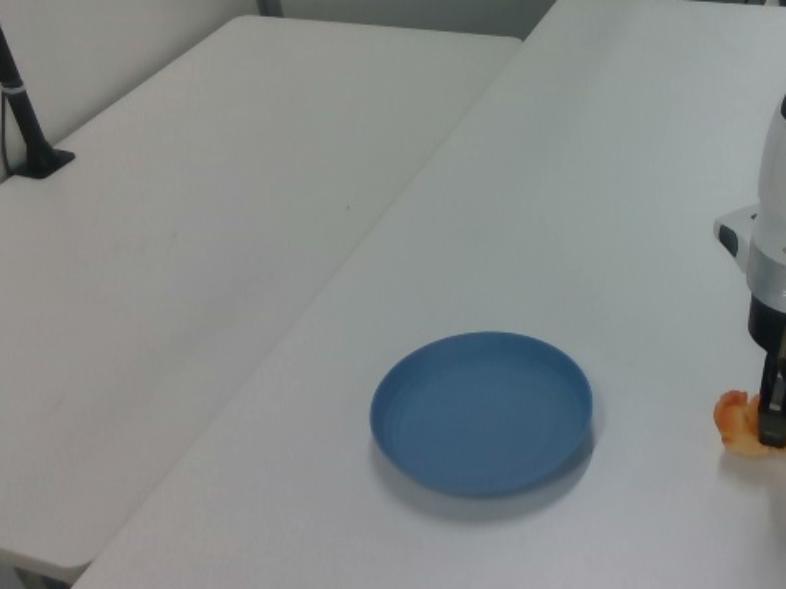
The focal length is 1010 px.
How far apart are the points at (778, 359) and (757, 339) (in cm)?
2.4
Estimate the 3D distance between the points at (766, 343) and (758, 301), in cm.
3.6
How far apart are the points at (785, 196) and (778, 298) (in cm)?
9.5
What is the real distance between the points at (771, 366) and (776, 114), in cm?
22.6
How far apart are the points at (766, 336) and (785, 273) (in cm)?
7.8
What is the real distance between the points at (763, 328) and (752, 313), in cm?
2.0
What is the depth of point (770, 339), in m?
0.83
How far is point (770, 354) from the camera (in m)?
0.84
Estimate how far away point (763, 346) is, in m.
0.84
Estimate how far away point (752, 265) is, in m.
0.81
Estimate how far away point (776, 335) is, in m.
0.82
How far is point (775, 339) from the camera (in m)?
0.82
